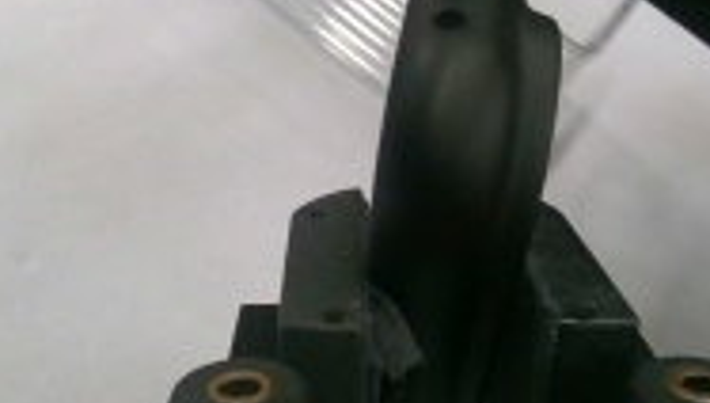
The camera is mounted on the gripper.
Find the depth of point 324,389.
About 3.0 inches from the camera.
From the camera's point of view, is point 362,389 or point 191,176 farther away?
Point 191,176 is further away.
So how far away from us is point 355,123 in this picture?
Roughly 13.6 inches from the viewpoint.
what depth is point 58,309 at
I'd say 9.5 inches.
